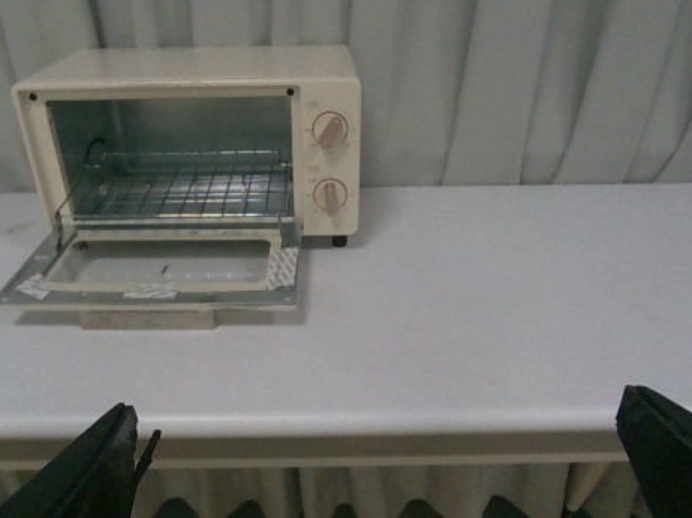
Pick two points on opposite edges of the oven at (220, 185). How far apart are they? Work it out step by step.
Actual size ≈ 36.0 cm
Endpoints: (36, 185), (358, 185)
Size in the image = 358 - 36 = 322 px
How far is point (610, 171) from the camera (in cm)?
80.2
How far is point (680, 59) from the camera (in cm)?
76.2
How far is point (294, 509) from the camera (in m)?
1.036
